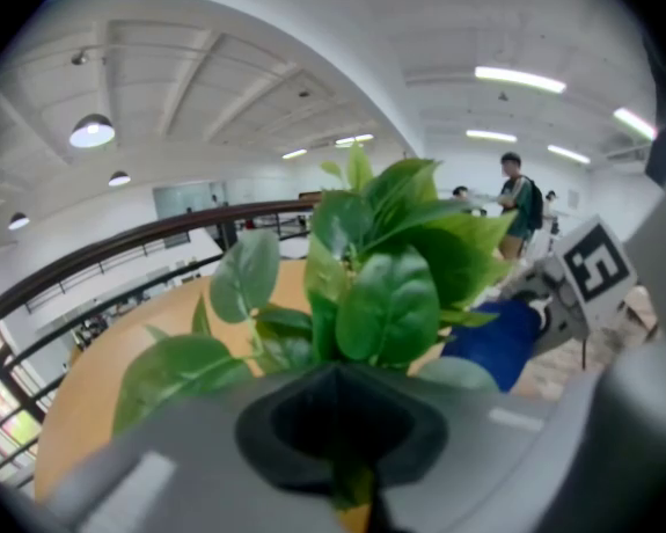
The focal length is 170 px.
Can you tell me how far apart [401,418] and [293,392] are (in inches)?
1.79

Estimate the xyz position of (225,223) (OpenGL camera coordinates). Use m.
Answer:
(-0.511, 0.212, -0.748)

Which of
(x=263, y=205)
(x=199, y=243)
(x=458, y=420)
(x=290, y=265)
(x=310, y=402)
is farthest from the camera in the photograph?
(x=199, y=243)

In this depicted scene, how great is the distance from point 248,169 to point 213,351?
575.8cm

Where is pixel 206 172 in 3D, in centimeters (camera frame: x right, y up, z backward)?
(-326.3, 250.3, -369.4)

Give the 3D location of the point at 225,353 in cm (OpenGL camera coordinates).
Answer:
(-5.2, -4.1, -7.0)

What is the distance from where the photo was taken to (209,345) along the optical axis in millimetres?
69

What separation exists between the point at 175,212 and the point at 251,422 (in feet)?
17.992

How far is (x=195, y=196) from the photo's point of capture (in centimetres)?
380.0

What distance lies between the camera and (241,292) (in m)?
0.093

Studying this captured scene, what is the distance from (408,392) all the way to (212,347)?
0.300 ft

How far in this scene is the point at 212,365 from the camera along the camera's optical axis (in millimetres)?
62

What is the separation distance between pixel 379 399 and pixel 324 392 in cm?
3.1

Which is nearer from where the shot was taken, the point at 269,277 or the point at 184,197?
the point at 269,277

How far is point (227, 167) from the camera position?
4035 millimetres

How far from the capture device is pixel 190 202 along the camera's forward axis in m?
3.746

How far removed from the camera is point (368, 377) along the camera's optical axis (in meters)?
0.075

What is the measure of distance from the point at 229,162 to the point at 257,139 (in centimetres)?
98.0

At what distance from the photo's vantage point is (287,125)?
11.666 feet

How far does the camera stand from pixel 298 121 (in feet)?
11.142

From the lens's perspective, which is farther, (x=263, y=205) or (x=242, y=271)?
(x=263, y=205)

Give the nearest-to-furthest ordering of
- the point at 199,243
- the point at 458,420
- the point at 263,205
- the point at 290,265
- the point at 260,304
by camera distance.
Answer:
the point at 458,420, the point at 260,304, the point at 290,265, the point at 263,205, the point at 199,243
